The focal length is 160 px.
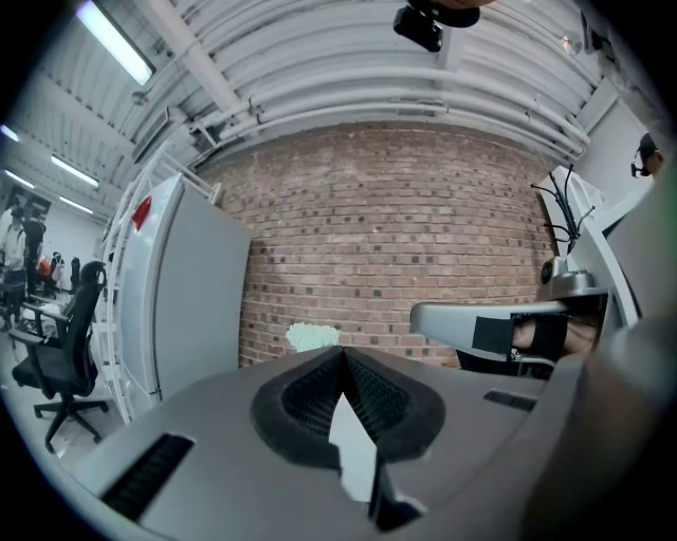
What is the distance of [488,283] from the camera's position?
2.198 feet

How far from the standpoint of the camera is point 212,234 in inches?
24.42

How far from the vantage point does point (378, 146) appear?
0.965 meters

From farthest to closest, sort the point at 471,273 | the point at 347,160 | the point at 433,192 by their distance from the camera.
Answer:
the point at 347,160 → the point at 433,192 → the point at 471,273

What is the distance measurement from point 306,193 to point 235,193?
684 mm

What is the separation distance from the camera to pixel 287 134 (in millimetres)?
1179

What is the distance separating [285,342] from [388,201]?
3.250ft

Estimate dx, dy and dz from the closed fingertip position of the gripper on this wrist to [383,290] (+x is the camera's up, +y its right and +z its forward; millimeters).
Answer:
(-53, 207, 662)

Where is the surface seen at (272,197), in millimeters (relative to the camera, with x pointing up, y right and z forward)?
(509, -479, 1026)

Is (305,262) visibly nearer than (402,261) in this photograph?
No

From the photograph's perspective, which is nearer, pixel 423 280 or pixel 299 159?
pixel 423 280

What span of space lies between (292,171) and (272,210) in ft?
1.127

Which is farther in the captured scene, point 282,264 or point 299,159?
point 299,159

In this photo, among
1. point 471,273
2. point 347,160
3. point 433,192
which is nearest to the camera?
point 471,273

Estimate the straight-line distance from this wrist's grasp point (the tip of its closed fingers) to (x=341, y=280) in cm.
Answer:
71.0

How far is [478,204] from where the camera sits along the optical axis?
758mm

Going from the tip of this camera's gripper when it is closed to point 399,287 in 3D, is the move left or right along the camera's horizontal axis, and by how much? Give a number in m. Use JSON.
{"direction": "right", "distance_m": 0.285}

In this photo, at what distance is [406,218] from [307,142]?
1031 millimetres

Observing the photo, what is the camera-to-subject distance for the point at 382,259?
0.804m

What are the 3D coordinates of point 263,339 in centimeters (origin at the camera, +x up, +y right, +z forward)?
(-41.2, -44.1, 83.0)

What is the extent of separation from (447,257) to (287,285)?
2.898 ft

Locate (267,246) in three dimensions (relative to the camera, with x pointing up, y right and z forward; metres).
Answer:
(0.139, -0.459, 0.948)

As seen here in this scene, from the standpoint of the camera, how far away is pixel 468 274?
70.4 cm

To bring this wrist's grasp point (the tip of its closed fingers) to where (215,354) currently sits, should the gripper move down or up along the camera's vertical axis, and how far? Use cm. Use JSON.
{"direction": "down", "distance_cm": 37.8}

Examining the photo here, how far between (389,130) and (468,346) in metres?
1.483

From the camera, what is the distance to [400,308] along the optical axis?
0.740 meters

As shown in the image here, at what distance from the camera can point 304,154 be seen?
1.065 metres
